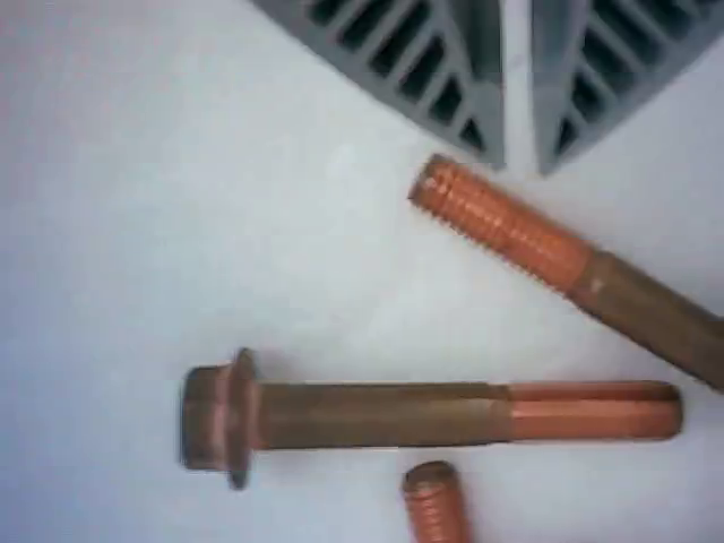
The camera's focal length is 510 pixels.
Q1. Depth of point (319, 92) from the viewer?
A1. around 19.0 cm

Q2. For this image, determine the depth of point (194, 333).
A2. around 16.7 cm

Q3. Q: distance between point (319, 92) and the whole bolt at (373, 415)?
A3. around 11.7 cm

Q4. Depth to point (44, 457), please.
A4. around 15.8 cm

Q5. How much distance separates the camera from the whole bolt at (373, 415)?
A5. around 14.1 cm

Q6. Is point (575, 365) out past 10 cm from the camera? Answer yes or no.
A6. yes

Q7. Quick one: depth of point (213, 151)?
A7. around 18.4 cm

